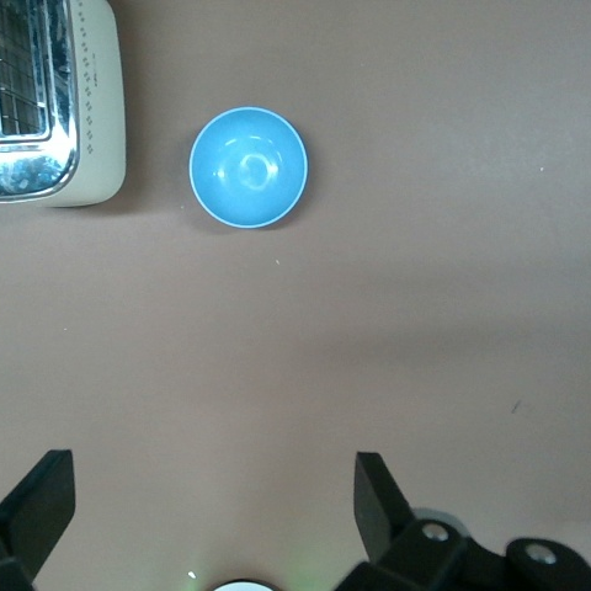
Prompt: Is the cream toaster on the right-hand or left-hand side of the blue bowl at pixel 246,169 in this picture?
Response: left

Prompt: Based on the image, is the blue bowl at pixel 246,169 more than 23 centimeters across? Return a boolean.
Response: false

